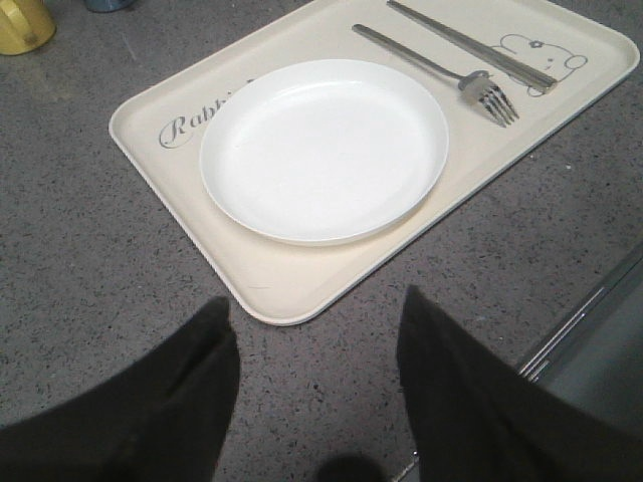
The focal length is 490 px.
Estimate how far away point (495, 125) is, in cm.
37.5
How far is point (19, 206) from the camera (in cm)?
38.5
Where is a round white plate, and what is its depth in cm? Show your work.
Position in the image: (325, 150)
Opposite edges: (201, 152), (446, 152)
Span in pixels = 446 - 201 = 245 px
Physical span ≈ 18.0 cm
Distance from the camera = focal length * physical span / span in pixels = 490 * 18.0 / 245 = 36.0 cm
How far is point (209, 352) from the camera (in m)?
0.10
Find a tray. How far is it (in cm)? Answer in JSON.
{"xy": [282, 283], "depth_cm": 31.6}
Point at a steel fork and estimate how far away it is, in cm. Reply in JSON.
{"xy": [476, 85], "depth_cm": 38.8}
